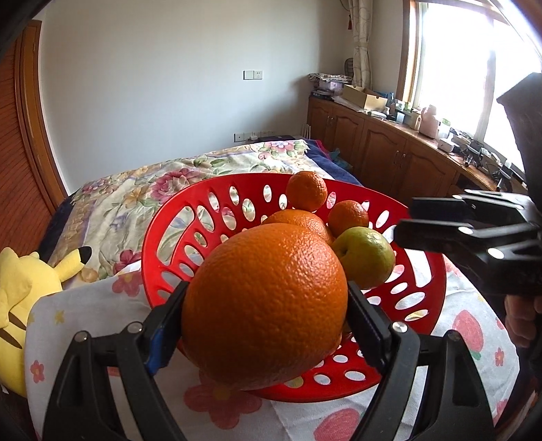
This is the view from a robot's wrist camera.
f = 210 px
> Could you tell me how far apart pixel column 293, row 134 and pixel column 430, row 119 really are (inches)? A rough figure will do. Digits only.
53
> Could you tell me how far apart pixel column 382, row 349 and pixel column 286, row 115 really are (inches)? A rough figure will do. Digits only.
83
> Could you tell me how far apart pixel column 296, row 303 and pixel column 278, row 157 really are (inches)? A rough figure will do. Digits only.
43
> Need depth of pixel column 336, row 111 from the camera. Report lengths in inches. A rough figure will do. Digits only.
61
